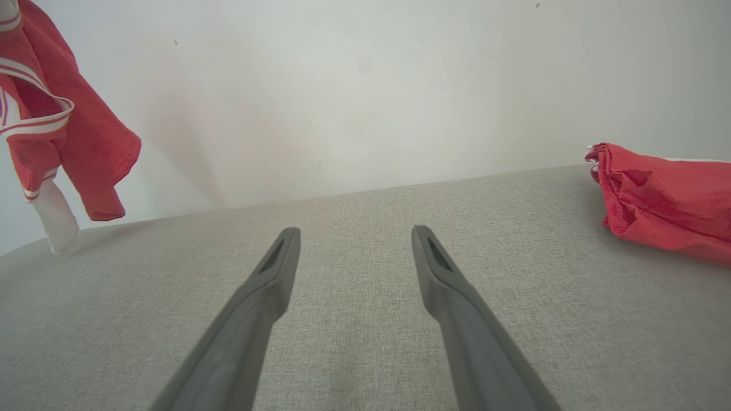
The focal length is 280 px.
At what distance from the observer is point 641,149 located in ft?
1.59

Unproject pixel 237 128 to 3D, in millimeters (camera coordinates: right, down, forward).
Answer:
(-238, -183, 511)

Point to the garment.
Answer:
(69, 132)

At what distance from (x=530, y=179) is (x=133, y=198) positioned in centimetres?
75.8

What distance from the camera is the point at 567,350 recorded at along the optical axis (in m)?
0.16

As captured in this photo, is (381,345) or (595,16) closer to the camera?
(381,345)

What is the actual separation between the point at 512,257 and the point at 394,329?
11.6 centimetres

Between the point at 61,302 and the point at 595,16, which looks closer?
the point at 61,302

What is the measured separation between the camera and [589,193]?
29.7cm

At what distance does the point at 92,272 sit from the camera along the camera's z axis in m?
0.30

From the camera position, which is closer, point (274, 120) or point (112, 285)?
point (112, 285)

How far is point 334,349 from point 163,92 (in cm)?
55.9

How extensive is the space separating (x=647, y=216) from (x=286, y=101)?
0.50 metres

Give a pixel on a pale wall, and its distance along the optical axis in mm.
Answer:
(365, 85), 467 mm

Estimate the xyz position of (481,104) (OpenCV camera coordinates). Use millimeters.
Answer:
(195, -208, 469)

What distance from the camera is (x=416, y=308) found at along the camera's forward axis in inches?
7.78

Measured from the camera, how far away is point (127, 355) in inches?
7.79

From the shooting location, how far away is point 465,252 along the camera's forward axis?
24.0 cm

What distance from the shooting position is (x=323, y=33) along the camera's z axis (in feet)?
1.42
